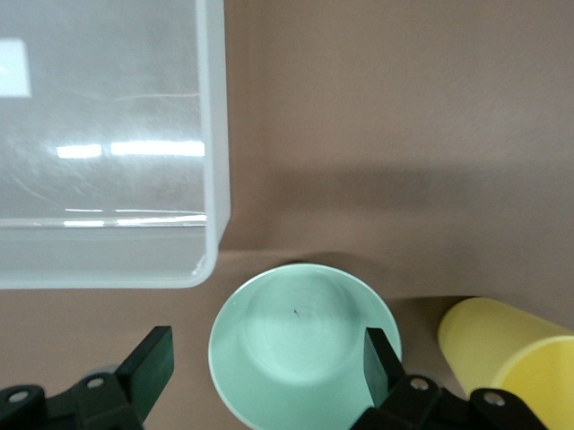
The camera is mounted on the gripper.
Am I to the right of the bowl at x=300, y=340, meaning I should slide left? (Y/N) Answer: N
What's the z-distance of the bowl at x=300, y=340 from the camera (centimeters)? Answer: 26.1
